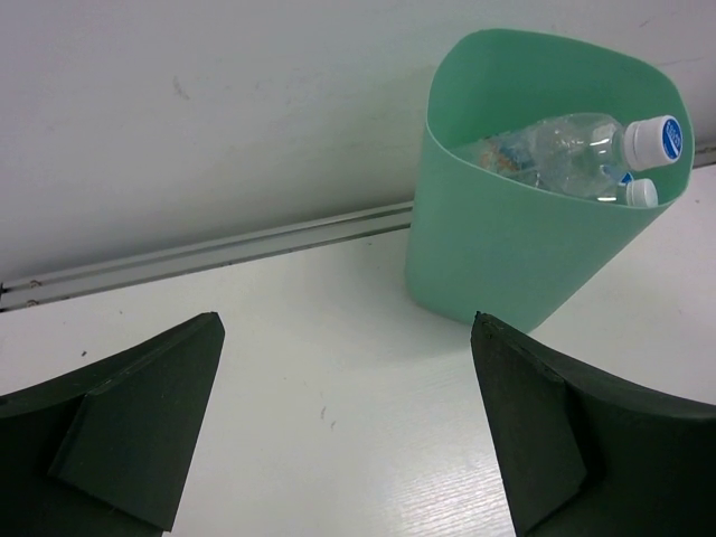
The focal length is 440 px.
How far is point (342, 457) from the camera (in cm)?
45.1
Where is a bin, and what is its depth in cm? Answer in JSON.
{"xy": [500, 246], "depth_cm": 38.3}
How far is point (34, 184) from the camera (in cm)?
49.1
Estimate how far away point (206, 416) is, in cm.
46.7
